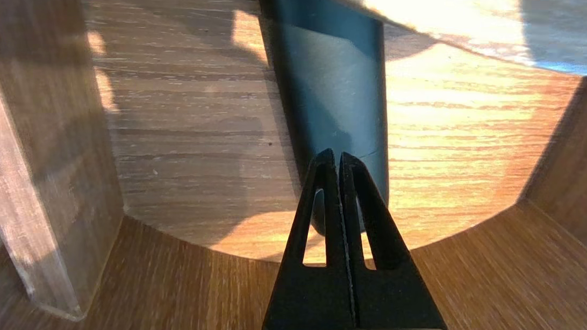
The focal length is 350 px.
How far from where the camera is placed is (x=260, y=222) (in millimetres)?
204

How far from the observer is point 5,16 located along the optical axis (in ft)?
0.291

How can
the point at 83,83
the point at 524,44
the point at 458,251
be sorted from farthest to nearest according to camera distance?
1. the point at 458,251
2. the point at 83,83
3. the point at 524,44

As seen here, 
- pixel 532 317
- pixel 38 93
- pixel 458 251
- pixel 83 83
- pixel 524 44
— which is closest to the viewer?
pixel 524 44

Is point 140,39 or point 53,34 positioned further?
point 140,39

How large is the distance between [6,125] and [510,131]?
0.743 ft

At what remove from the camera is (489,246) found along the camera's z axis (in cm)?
21.9

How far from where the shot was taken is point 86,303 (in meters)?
0.133

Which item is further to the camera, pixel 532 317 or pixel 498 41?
pixel 532 317

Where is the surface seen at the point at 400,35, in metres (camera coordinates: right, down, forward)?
(0.049, -0.059, 0.159)

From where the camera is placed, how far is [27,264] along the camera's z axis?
0.111 m

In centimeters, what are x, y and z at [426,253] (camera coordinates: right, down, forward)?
(8.9, 6.0, 22.9)

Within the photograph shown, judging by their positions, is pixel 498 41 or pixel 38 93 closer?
pixel 498 41

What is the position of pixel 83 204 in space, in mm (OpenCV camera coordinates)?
(-78, 15, 133)

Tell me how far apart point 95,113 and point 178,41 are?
0.045m

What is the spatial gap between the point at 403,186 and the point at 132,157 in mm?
148

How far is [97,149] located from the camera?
14.8cm

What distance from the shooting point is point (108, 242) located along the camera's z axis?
16.0cm

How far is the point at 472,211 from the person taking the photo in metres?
0.227

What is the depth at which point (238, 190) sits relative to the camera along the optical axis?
190 millimetres

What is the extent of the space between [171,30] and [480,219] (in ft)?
0.714
